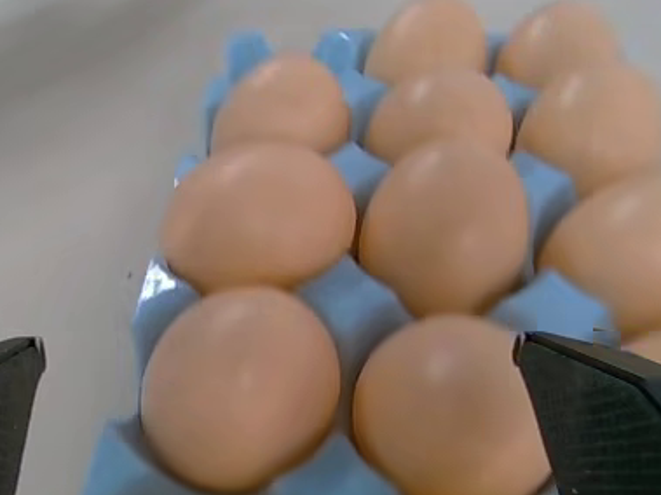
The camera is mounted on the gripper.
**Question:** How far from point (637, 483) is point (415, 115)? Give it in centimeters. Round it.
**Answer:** Approximately 14 centimeters.

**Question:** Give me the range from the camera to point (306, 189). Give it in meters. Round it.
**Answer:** Point (306, 189) sits about 0.16 meters away.

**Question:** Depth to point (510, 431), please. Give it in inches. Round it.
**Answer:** Its depth is about 5 inches.

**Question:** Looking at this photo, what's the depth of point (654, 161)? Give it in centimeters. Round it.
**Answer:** It's about 20 centimeters away.

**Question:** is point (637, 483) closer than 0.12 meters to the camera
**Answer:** yep

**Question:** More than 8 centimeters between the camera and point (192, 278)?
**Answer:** yep

